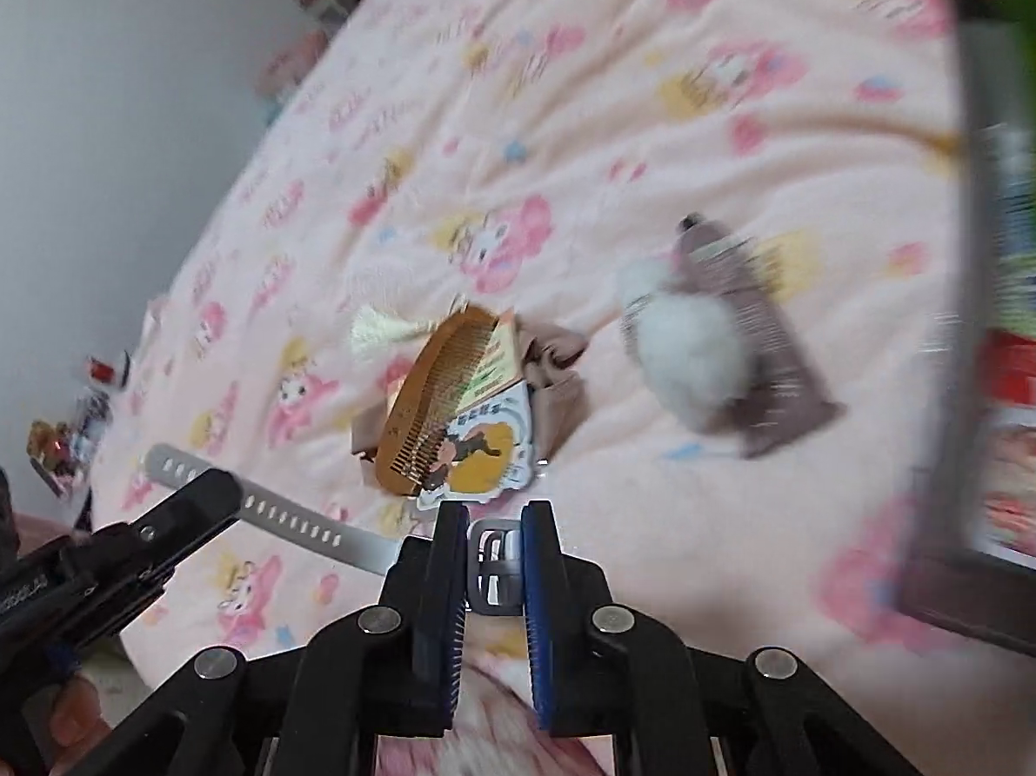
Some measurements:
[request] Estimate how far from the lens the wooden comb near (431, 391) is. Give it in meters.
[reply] 0.324 meters
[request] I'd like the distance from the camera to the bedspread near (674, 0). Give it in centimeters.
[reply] 35.7 centimeters
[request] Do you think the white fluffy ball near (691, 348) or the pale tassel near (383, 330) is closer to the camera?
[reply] The white fluffy ball
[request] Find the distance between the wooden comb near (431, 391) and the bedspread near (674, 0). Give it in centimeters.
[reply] 38.6 centimeters
